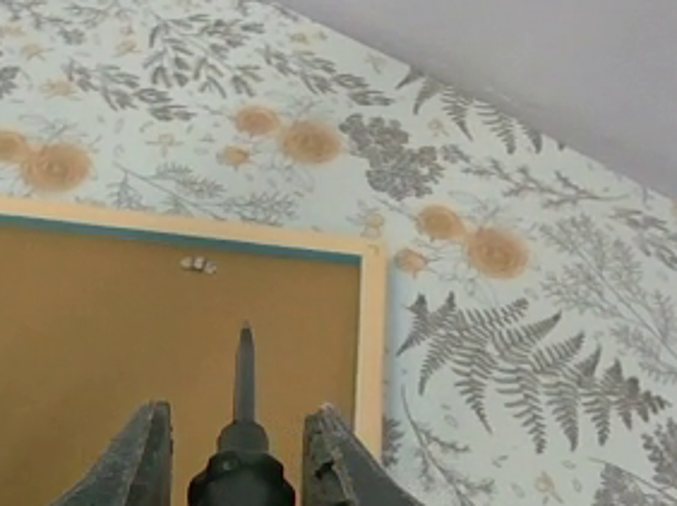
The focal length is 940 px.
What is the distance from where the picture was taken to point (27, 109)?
2.101 ft

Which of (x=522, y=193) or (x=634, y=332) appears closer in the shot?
(x=634, y=332)

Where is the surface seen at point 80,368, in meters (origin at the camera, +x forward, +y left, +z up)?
(0.509, 0.143, -0.064)

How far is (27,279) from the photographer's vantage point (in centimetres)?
54.2

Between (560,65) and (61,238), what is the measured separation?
1.160 ft

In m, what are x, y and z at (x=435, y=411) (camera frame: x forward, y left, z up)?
(0.533, -0.054, -0.090)

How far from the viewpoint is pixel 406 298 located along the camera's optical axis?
0.580 m

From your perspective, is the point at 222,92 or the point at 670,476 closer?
the point at 670,476

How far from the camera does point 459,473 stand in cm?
50.9

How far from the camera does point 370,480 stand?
0.110 metres

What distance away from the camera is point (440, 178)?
647 mm

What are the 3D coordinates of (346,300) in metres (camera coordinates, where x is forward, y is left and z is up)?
(0.566, -0.004, -0.029)

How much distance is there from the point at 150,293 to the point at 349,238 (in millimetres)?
132

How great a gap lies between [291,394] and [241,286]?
3.11 inches

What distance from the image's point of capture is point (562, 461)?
1.715 feet

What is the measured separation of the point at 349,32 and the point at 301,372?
1.026ft

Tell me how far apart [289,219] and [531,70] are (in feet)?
0.680

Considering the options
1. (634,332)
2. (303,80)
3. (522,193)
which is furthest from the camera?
(303,80)

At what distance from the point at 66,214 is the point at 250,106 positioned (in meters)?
0.163

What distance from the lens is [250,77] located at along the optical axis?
68.9cm

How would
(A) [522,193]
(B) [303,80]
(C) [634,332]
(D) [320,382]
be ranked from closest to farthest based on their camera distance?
(D) [320,382]
(C) [634,332]
(A) [522,193]
(B) [303,80]

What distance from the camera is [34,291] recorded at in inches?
21.15

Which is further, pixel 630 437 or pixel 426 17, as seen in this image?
pixel 426 17
